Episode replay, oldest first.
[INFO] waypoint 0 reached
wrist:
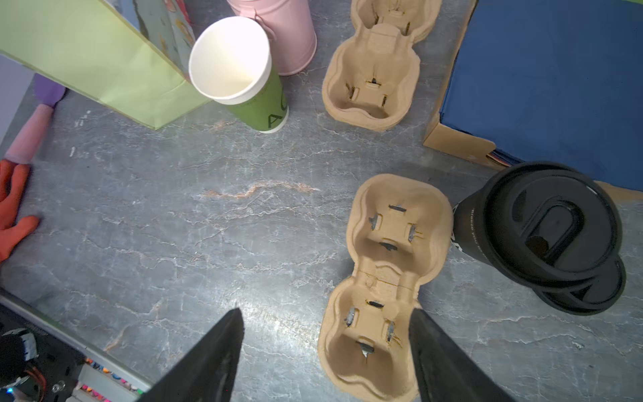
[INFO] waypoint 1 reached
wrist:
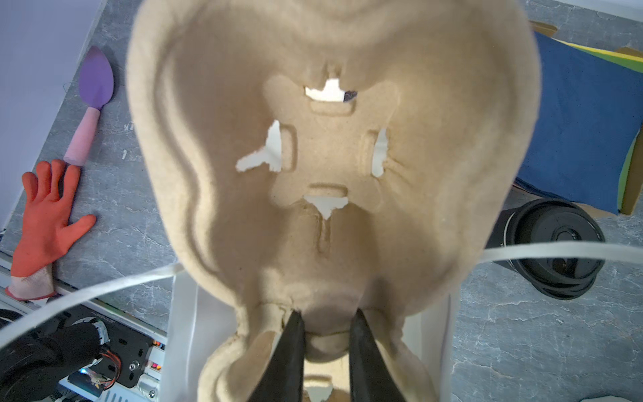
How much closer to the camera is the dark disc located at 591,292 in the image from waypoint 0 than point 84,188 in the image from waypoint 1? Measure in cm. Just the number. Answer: 18.1
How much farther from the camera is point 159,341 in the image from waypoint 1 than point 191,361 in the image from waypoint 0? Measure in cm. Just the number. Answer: 30.2
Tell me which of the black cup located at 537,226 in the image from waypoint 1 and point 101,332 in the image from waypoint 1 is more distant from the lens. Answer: point 101,332 in the image from waypoint 1
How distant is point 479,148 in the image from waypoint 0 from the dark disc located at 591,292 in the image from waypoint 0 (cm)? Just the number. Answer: 17.4
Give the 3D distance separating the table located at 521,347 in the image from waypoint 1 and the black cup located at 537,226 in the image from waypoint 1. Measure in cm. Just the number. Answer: 21.5
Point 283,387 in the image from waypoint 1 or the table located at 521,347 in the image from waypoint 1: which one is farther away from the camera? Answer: table located at 521,347 in the image from waypoint 1
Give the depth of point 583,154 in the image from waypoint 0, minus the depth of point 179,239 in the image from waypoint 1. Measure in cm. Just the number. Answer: 15.8
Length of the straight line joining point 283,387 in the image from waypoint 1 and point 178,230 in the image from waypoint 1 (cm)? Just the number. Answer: 4.9
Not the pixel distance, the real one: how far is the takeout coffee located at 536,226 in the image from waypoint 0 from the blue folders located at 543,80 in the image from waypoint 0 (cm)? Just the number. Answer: 18.3
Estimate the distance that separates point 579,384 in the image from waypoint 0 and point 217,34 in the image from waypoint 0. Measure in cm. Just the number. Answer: 51.1
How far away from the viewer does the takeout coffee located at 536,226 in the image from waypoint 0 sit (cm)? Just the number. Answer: 15.7
